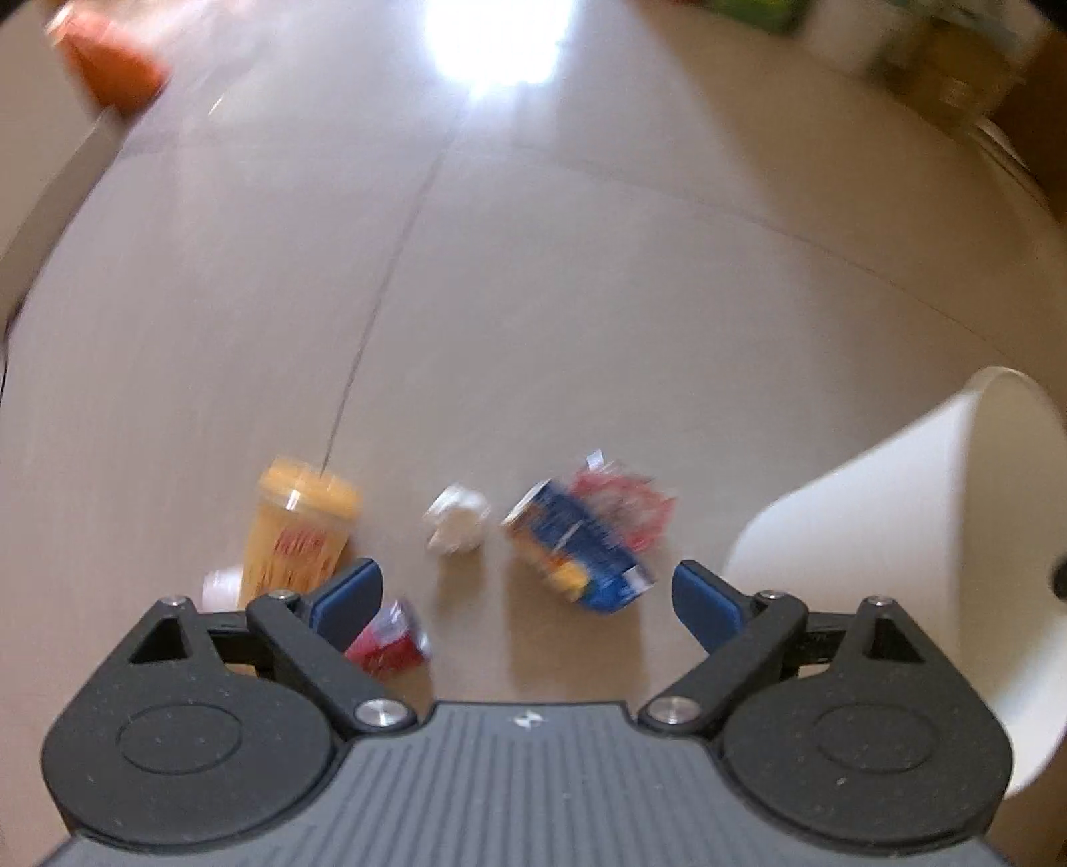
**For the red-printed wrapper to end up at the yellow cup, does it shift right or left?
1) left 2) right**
1

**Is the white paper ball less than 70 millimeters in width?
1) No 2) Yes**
2

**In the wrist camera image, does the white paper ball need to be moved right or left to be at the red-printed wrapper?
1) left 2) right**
2

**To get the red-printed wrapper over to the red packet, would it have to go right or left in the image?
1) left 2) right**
1

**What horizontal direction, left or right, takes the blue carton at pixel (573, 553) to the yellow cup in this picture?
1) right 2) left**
2

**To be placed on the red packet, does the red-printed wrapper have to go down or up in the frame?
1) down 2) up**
1

